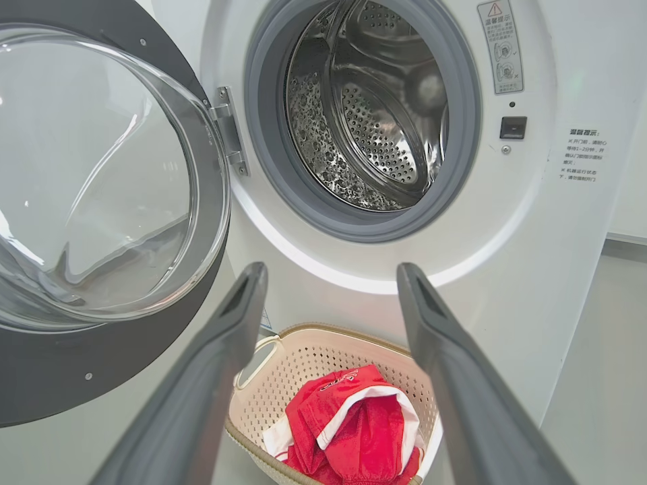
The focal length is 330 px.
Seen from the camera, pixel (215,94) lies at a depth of 0.478 m.
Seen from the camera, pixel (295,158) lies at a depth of 0.530 m.
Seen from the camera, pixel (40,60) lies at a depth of 0.260 m.
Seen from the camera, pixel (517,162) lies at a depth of 0.323 m.
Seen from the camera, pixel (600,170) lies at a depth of 0.278 m.
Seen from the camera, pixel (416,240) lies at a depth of 0.438 m.
